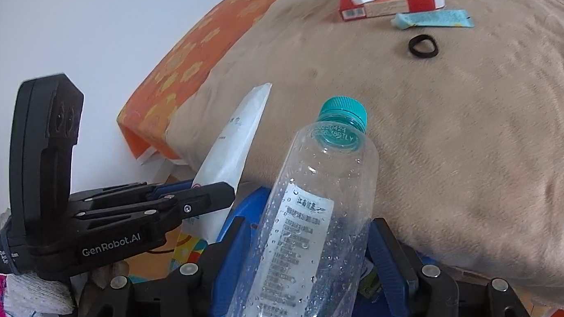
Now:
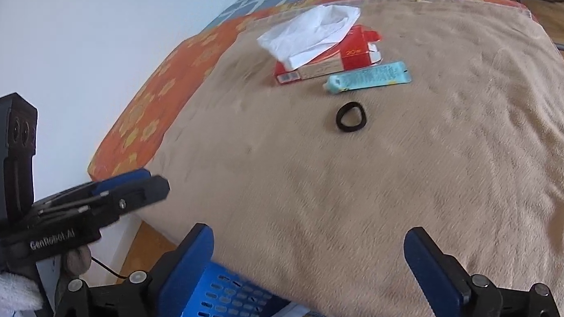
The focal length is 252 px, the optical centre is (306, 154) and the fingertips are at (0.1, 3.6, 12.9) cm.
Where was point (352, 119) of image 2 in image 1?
[424, 48]
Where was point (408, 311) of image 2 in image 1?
[496, 233]
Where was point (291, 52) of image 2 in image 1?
out of view
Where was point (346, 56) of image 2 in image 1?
out of view
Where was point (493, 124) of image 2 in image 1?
[551, 71]
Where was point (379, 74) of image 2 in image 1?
[444, 16]
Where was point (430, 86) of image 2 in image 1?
[492, 32]
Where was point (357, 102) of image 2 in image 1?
[427, 35]
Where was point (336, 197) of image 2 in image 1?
[416, 113]
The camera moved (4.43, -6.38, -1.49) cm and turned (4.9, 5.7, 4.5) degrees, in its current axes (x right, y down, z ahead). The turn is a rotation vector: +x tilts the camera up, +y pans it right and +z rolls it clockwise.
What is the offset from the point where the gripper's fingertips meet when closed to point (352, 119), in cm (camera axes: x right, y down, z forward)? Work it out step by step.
Same point in image 1: (424, 48)
Lens distortion: too large to triangulate
Estimated depth ≈ 27.2 cm
Right of the camera = (x - centre x) * depth / focal length = (352 - 306) * 27.2 / 252 = 5.0 cm
Down from the camera = (y - centre y) * depth / focal length = (119 - 154) * 27.2 / 252 = -3.8 cm
Offset = (right, down, depth) - fingertips = (5.0, -3.8, 27.2) - (0.1, 3.6, 12.9) = (4.9, -7.4, 14.3) cm
Between the fingers? no
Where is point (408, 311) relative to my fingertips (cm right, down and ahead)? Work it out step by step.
Same point in image 1: (496, 233)
Lens distortion: too large to triangulate
Estimated depth ≈ 15.4 cm
Right of the camera ≈ 7.8 cm
Down from the camera ≈ 12.0 cm
Offset = (right, down, depth) - fingertips = (7.8, 12.0, 15.4) - (0.1, 3.6, 12.9) = (7.7, 8.4, 2.5) cm
Between the fingers? no
